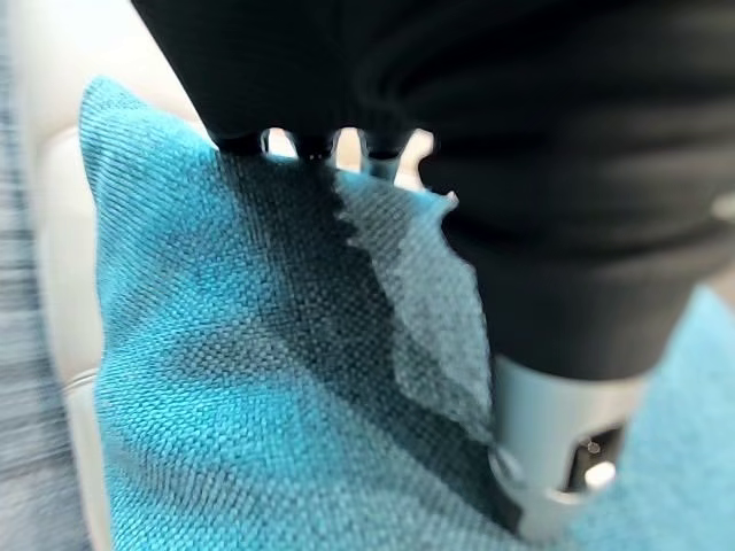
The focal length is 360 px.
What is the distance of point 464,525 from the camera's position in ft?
0.266

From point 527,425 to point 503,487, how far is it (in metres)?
0.022

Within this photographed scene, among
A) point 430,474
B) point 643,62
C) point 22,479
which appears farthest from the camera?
point 22,479

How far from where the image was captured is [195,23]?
61mm

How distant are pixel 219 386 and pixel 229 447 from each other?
1.5 centimetres

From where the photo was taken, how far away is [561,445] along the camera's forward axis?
6.7 cm

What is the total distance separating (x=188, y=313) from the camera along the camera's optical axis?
0.098 metres

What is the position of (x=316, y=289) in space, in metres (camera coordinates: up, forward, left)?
(0.002, 0.106, 0.017)

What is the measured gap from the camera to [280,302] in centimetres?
10.2

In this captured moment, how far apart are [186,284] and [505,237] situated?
87 millimetres

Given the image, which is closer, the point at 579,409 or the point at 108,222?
the point at 579,409

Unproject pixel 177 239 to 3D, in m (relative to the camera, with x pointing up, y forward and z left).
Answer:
(0.017, 0.107, 0.059)

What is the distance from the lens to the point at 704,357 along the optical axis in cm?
12.2

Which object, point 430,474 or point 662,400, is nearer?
point 430,474

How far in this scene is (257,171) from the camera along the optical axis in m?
0.117

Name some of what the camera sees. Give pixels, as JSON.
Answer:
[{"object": "teal fabric", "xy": [230, 380]}]

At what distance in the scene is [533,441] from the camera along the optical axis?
0.069 metres

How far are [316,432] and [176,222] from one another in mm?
75
